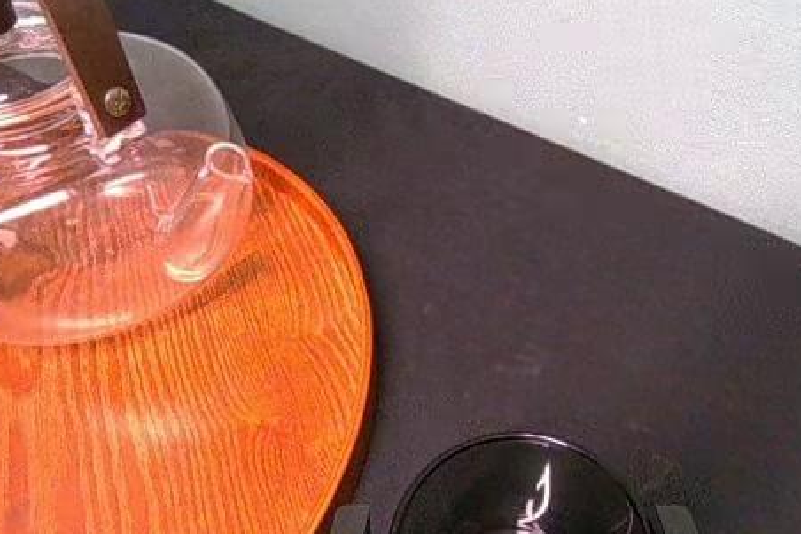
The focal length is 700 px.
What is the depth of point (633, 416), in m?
0.266
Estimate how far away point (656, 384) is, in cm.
27.6
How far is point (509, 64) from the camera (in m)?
0.378
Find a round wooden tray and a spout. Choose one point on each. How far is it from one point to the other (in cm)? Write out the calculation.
Round wooden tray: at (112, 485), depth ≈ 24.1 cm
Spout: at (213, 208), depth ≈ 24.1 cm
Difference across the image ≈ 10.2 cm
Depth difference = 24.1 - 24.1 = 0.0 cm
Straight-line distance = √(difference across the image² + depth difference²) = √(10.2² + 0.0²) = 10.2 cm
